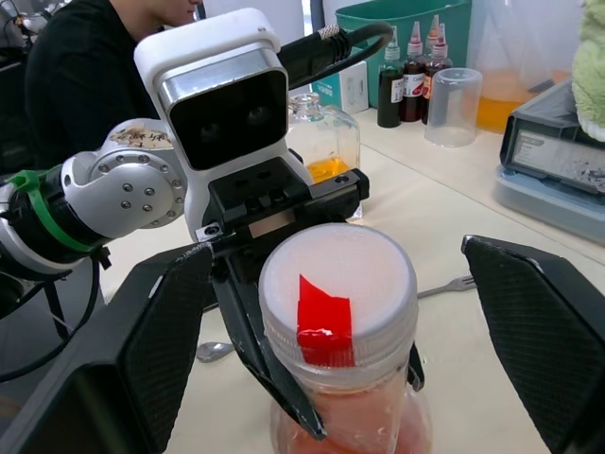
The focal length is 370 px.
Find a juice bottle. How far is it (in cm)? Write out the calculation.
Position in the image: (337, 284)
Edges: (271, 347), (413, 335)
Span in the image = √((413 - 271)² + (347 - 335)²) = 143 px
Actual span ≈ 3.4 cm
Distance = focal length · actual span / span in the image = 370 · 3.4 / 143 = 8.8 cm
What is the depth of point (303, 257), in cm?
9.5
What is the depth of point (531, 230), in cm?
37.9
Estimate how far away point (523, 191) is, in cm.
37.7
